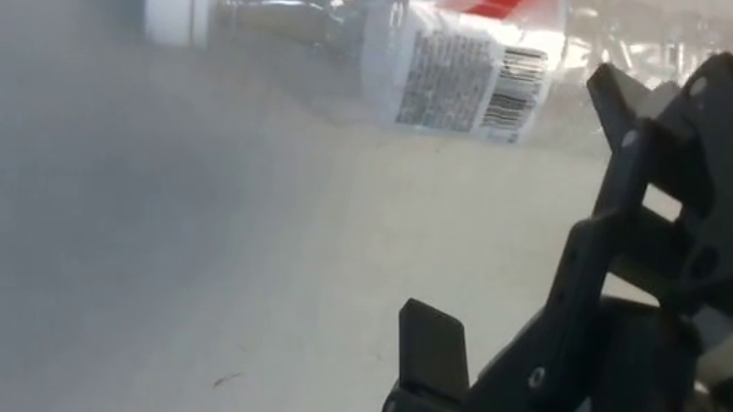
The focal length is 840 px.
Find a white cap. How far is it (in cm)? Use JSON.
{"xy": [175, 2], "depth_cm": 24.5}
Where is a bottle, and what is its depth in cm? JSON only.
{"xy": [488, 59], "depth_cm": 25.1}
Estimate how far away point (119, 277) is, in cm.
37.1
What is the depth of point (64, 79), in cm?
30.2
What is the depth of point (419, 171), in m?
0.355
